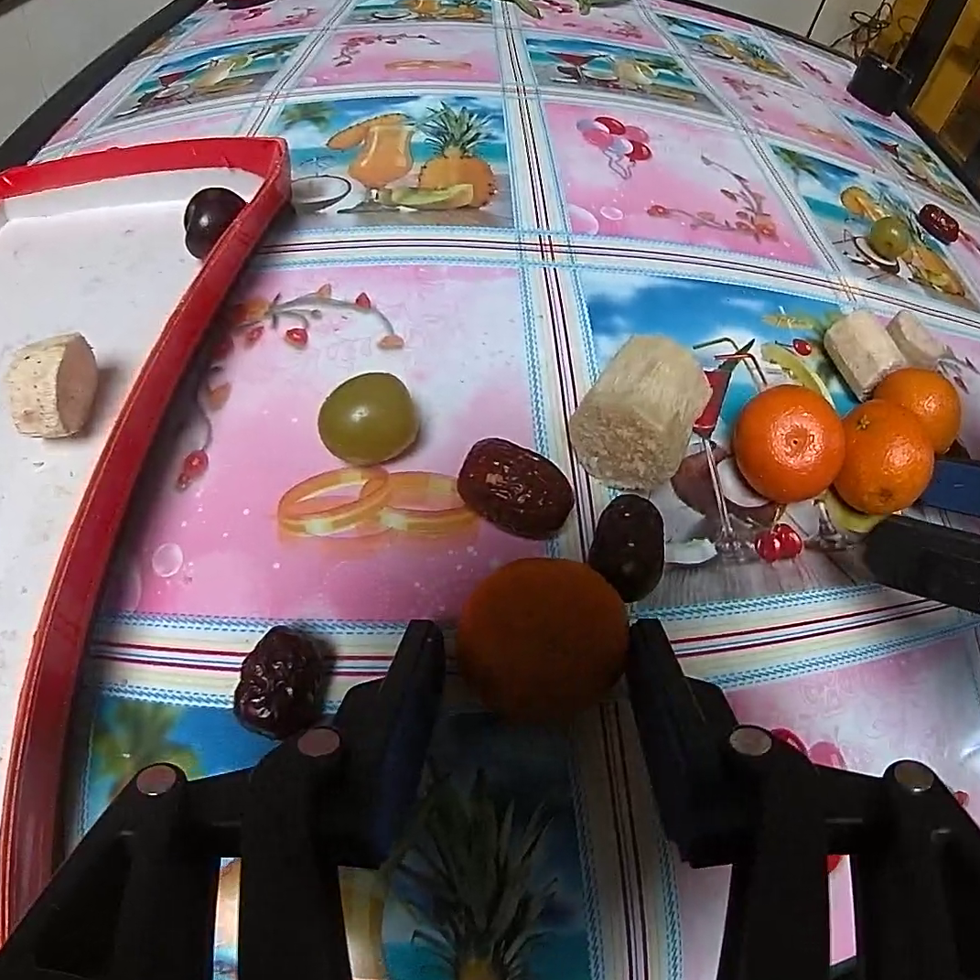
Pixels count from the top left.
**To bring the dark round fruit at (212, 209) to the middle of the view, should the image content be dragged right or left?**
Right.

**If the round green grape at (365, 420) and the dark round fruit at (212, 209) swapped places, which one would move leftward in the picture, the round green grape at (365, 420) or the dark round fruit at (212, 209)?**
The round green grape.

